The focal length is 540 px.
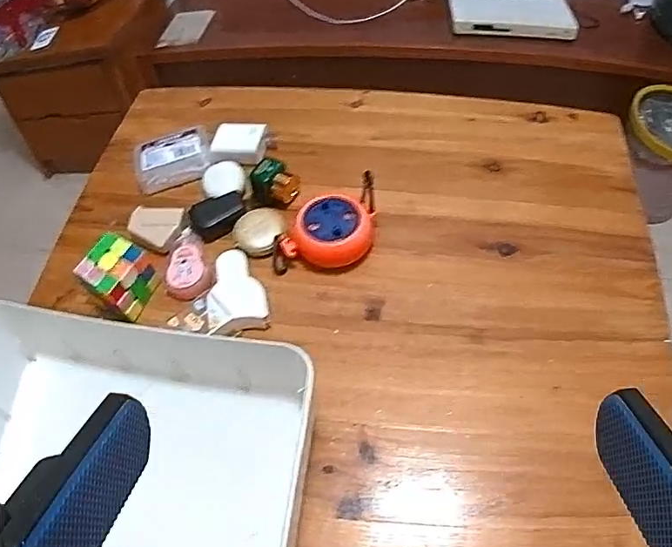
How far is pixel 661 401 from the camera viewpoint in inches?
15.77

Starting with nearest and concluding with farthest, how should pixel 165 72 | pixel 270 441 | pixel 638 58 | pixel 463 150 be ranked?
1. pixel 270 441
2. pixel 463 150
3. pixel 638 58
4. pixel 165 72

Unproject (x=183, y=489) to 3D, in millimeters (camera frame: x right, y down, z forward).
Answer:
(-125, 176, 399)

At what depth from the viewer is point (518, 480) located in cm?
38.4

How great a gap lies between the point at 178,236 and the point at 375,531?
336 mm

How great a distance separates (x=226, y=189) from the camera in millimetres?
548

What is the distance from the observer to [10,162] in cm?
165.7

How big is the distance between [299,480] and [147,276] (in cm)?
25.5

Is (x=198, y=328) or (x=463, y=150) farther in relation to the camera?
(x=463, y=150)

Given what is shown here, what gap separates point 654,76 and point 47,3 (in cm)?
164.3

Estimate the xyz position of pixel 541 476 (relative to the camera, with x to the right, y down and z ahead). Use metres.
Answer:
(0.160, 0.163, 0.382)

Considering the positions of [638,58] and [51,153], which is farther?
[51,153]

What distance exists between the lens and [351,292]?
19.37 inches

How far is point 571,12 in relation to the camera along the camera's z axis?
125.5 centimetres

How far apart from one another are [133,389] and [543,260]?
40.2cm

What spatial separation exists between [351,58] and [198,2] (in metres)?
0.565

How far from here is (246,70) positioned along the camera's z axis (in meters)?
1.314

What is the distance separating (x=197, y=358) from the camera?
0.412 metres

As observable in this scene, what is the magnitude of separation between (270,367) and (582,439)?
0.851 feet

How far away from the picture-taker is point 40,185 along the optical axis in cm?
156.4

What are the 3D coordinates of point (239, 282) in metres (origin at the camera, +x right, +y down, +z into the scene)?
(-0.087, 0.009, 0.482)

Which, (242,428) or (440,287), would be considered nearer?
(242,428)

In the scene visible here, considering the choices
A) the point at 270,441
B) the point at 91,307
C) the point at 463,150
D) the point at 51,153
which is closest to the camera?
the point at 270,441
